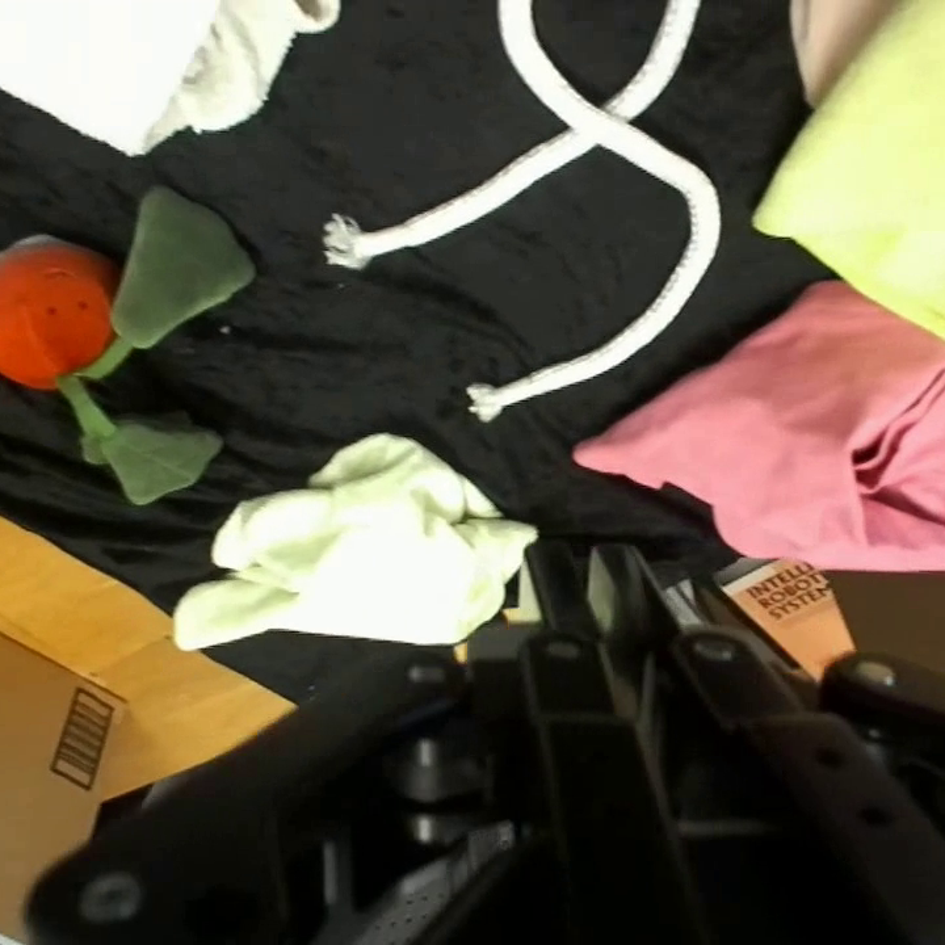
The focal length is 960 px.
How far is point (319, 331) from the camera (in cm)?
55.5
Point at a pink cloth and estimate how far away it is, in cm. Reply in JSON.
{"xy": [839, 444], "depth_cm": 48.2}
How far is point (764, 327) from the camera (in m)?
0.523
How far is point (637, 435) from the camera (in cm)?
55.6
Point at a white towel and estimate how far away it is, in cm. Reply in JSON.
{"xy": [138, 70], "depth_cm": 42.4}
